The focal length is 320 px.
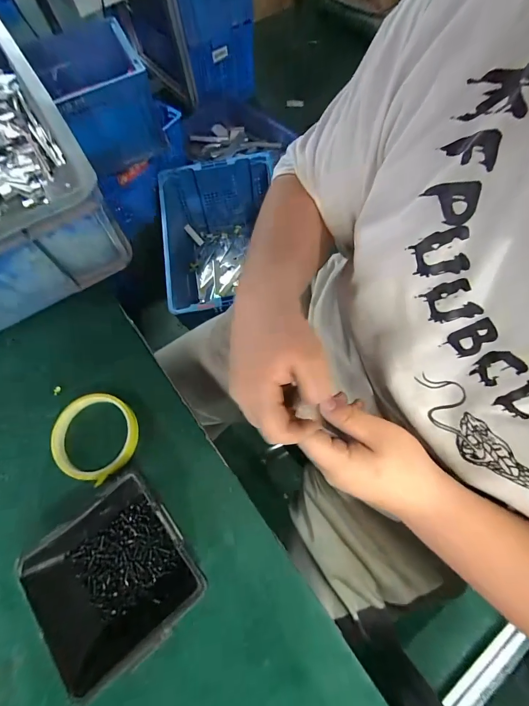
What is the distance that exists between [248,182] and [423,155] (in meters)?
1.15

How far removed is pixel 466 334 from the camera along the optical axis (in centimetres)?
22.9

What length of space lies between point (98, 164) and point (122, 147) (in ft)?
0.36

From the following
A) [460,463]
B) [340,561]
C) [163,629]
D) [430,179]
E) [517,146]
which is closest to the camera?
[517,146]

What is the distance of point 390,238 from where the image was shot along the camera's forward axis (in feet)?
0.81

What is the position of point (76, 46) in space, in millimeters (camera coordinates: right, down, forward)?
(-672, -1098, 1138)

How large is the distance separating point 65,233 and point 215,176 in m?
0.97

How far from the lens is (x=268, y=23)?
1.47 m

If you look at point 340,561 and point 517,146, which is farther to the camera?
point 340,561

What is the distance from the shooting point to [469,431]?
0.25 meters

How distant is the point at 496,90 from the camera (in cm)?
17.6

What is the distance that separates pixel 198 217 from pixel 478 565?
55.28 inches

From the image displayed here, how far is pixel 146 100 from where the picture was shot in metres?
1.07

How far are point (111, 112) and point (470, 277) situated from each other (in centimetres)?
129.6

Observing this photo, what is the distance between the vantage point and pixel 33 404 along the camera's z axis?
372 mm

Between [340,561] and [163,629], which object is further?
[340,561]

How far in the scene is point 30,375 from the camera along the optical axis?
1.256ft

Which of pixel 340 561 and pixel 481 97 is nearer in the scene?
pixel 481 97

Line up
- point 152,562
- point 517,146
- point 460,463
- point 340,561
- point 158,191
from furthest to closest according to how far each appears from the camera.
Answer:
point 158,191 > point 340,561 > point 152,562 > point 460,463 > point 517,146

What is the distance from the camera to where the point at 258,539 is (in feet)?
1.04

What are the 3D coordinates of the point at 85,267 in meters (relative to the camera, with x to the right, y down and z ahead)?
(-0.226, -0.107, 0.400)

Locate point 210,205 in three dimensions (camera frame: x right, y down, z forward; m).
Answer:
(-0.217, -0.591, 1.278)

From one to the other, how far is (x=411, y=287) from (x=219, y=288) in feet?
3.53
